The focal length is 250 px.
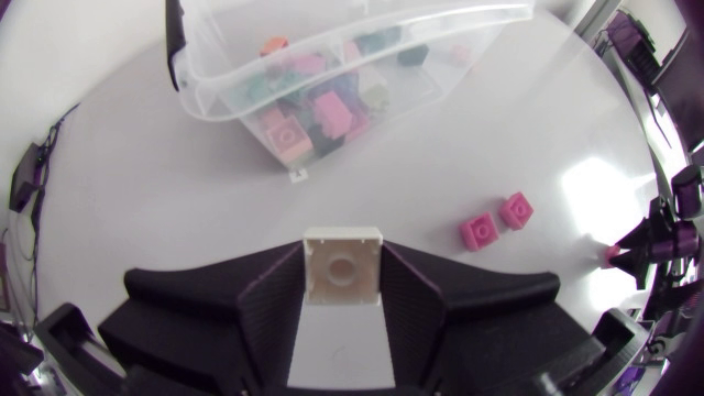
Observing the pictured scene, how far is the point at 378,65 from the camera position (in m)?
0.14

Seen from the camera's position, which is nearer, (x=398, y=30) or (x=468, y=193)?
(x=398, y=30)

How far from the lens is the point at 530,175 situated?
0.26 meters

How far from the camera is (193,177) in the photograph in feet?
0.85

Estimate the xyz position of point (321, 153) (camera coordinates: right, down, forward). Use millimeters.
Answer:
(-20, -26, 252)

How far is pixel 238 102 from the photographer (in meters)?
0.09

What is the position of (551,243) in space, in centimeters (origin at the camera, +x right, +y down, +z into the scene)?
(27.6, 8.4, 23.3)

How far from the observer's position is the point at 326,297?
0.330 ft

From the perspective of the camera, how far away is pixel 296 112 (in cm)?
15.1

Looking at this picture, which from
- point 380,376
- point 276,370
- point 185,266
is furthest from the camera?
point 185,266

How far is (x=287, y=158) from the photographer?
21.9 centimetres

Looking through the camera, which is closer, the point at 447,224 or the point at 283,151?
the point at 283,151

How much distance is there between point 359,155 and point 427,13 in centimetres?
17.6

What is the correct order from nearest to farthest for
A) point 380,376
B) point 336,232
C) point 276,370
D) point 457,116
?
point 276,370, point 336,232, point 380,376, point 457,116

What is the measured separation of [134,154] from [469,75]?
50.4cm

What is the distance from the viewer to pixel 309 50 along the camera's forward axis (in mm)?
93

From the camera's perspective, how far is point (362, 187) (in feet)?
0.84

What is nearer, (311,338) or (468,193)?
(311,338)

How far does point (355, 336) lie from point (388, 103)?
0.742 ft

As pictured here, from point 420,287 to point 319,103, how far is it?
0.420ft

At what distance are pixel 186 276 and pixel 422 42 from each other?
0.14m

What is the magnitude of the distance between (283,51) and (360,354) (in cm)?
25.6

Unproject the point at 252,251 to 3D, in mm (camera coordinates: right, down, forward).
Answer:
(-90, 73, 234)
